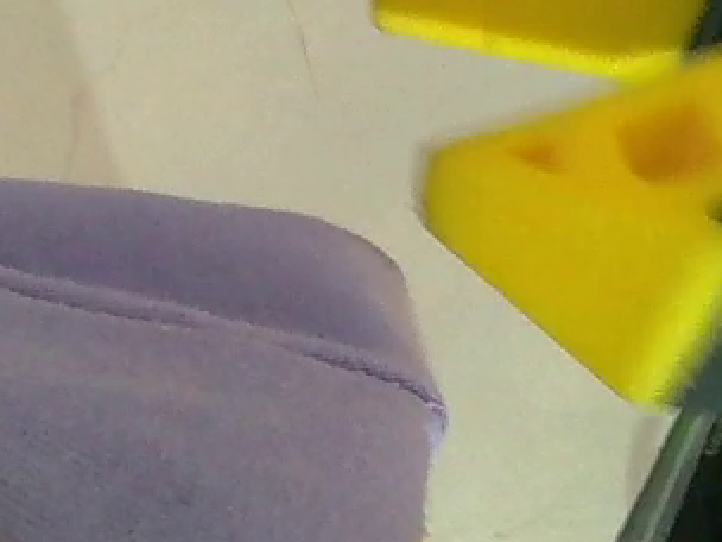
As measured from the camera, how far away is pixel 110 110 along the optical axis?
307 mm

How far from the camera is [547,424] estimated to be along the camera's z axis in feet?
1.280

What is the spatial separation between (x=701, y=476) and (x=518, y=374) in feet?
0.351

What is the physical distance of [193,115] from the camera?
0.327 m

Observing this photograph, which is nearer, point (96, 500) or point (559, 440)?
point (96, 500)

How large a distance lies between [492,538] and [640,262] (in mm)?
274

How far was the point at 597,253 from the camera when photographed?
103 millimetres

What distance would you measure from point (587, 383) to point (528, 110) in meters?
0.127

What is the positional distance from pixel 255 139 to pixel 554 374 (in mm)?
161

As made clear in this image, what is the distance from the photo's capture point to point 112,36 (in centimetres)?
31.6

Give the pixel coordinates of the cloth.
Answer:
[138, 421]

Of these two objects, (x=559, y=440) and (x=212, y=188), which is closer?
(x=212, y=188)

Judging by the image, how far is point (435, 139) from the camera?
0.400 metres

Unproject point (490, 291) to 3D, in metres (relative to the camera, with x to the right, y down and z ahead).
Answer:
(0.052, 0.008, 0.392)

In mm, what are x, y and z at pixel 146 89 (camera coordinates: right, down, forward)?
(-75, -64, 318)

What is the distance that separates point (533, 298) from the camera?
115 millimetres

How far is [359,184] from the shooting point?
365 millimetres
